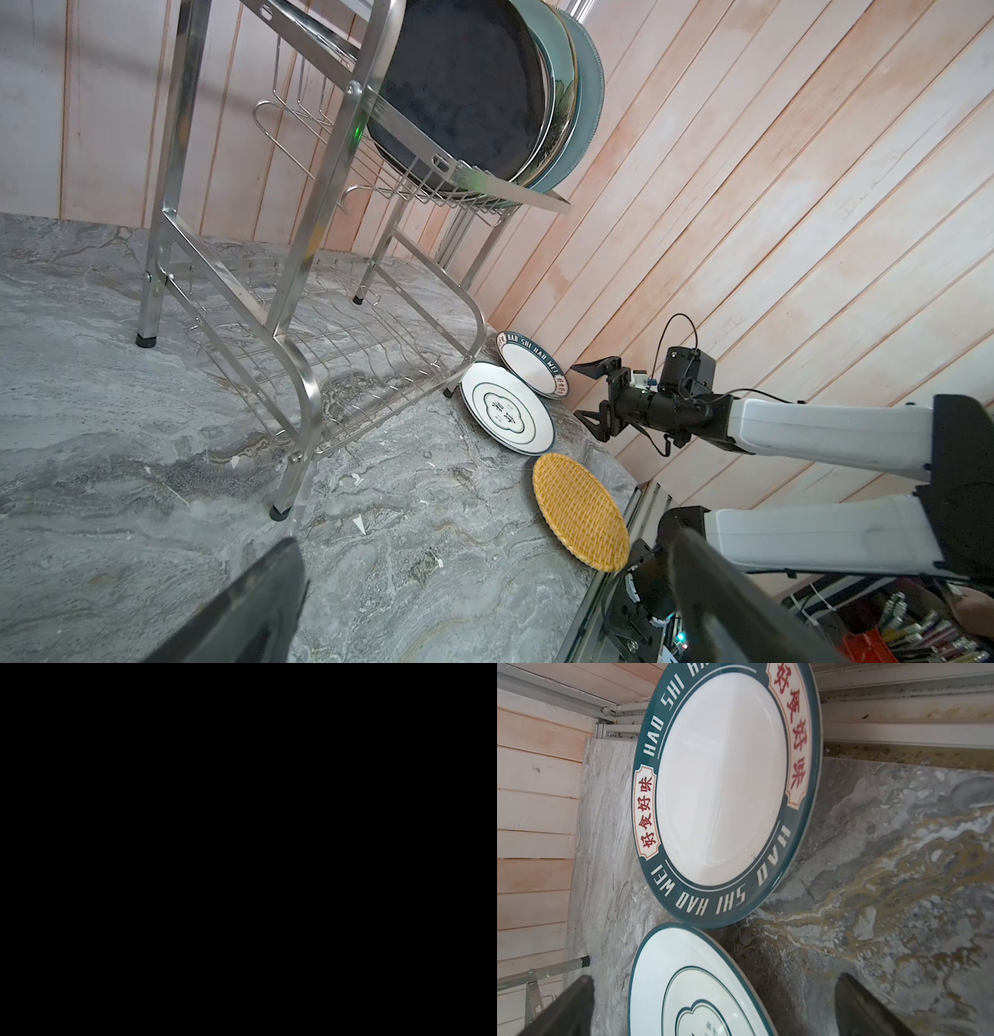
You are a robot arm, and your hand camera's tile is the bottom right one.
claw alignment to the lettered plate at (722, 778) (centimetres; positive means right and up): (0.9, 3.7)
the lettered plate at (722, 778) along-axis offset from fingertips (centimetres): 12.8
